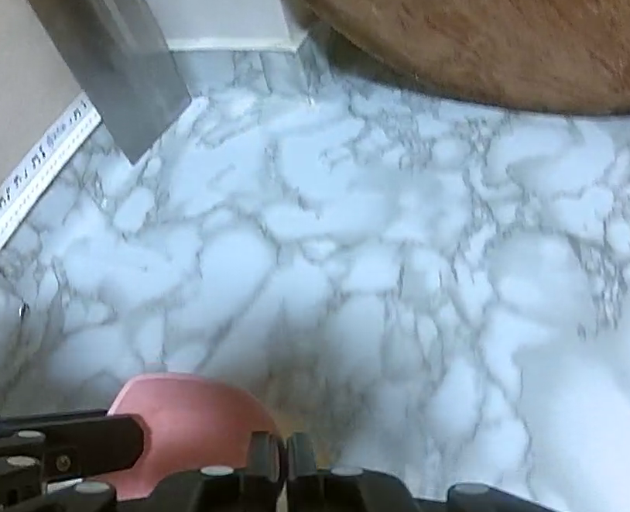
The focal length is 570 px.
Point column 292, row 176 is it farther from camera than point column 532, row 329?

Yes

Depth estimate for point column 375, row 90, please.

Approximately 473 mm

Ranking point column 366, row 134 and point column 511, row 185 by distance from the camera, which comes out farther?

Point column 366, row 134

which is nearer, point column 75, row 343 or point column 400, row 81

Point column 75, row 343

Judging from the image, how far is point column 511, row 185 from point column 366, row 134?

Approximately 121 mm

